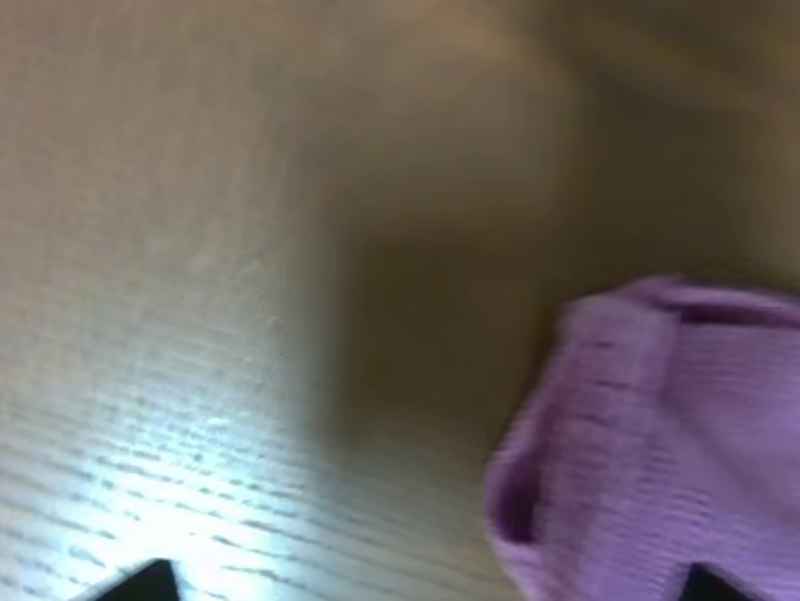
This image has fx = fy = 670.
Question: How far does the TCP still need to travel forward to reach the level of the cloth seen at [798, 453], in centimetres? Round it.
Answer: 7

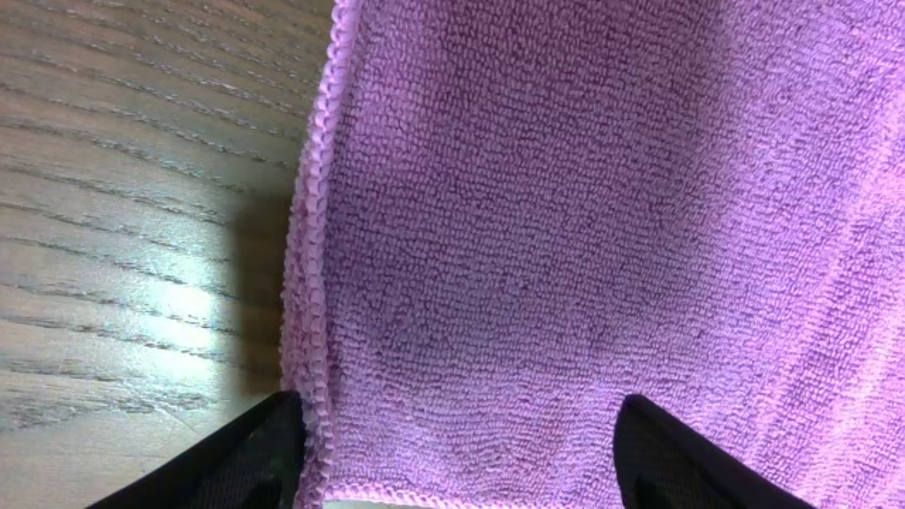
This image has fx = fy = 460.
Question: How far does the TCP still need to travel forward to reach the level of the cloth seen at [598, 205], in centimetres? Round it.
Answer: 3

